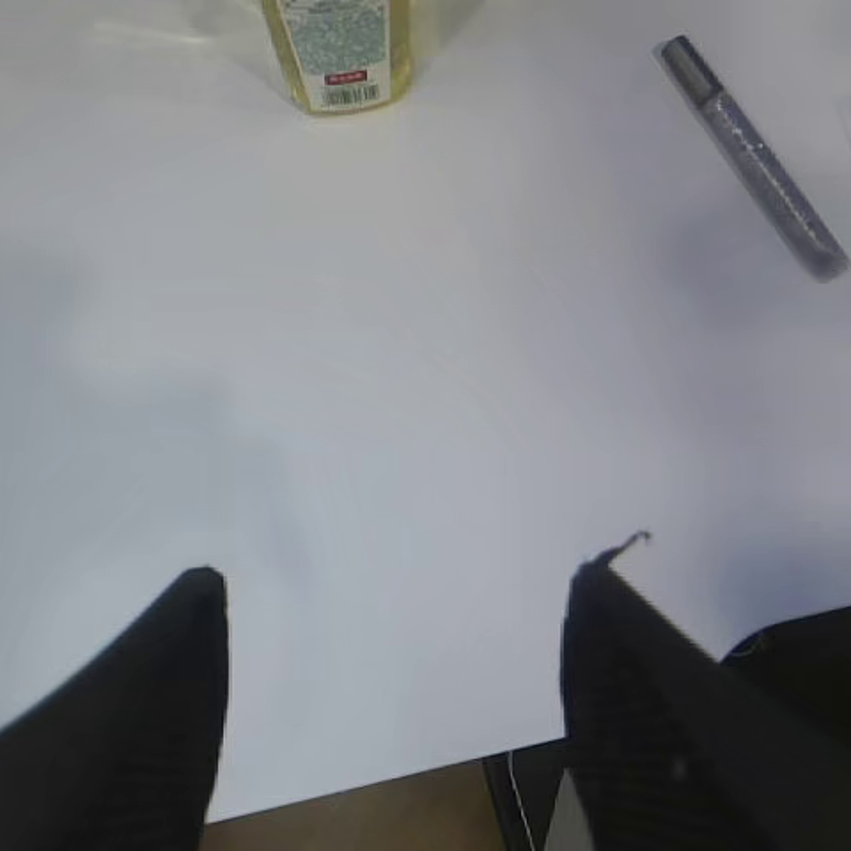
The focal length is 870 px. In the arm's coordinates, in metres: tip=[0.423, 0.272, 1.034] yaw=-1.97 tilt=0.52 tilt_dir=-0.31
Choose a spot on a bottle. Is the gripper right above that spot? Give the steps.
Bottle: at (337, 43)
Going straight down, the gripper lands at: (418, 561)
Offset right in the picture ~ -0.032 m
Offset up in the picture ~ 0.204 m
Picture right, in the arm's axes = (cos(yaw), sin(yaw)) = (cos(-1.97), sin(-1.97)) = (-0.389, -0.921)
Picture up, in the arm's axes = (-sin(yaw), cos(yaw)) = (0.921, -0.389)
Move = offset right * picture right + offset up * picture up = -0.032 * (-0.389, -0.921) + 0.204 * (0.921, -0.389) = (0.200, -0.050) m
Goal = tip + move = (0.423, 0.272) + (0.200, -0.050) = (0.623, 0.222) m
Length of the move = sqrt(0.200**2 + (-0.050)**2) = 0.206 m
Lined up (within 0.02 m)? 0.206 >= 0.02, so no
